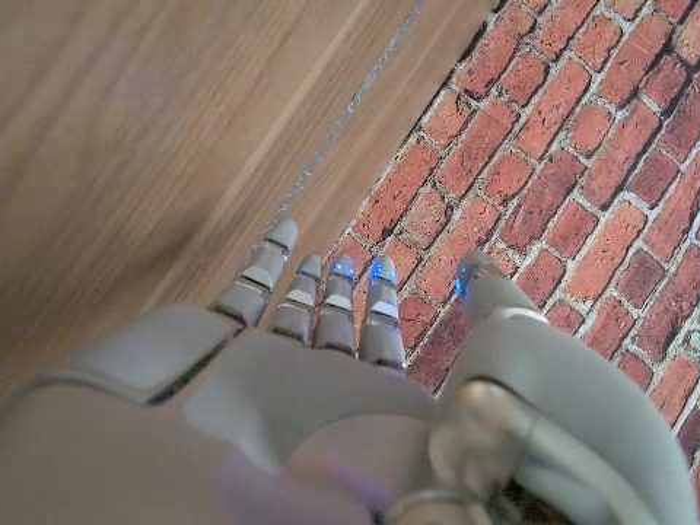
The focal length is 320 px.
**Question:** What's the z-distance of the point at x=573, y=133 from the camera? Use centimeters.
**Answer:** 54.3 centimeters

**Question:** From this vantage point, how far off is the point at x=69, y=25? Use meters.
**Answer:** 0.099 meters

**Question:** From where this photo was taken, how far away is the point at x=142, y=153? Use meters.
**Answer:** 0.142 meters

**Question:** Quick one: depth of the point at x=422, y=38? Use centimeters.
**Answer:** 35.4 centimeters

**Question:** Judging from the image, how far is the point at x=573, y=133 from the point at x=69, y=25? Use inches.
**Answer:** 25.9 inches

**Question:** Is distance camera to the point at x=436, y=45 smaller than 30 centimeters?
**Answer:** no

